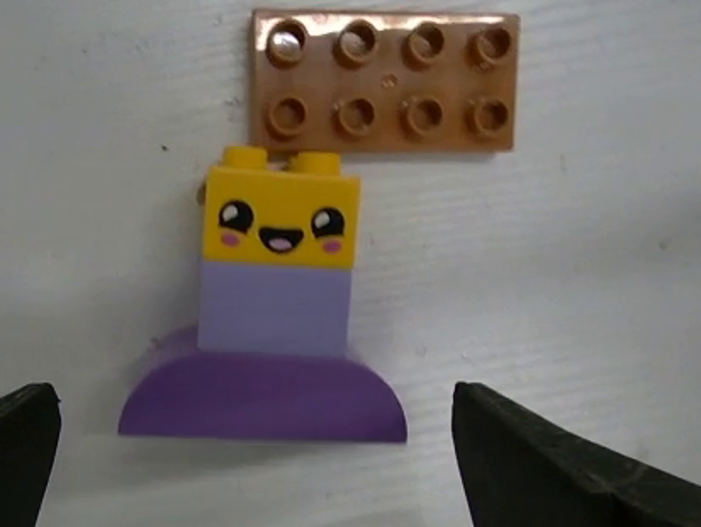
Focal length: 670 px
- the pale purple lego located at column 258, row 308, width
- 0.018 m.
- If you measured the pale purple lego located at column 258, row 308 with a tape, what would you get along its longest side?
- 0.031 m.
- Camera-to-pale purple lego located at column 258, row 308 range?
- 0.139 m.
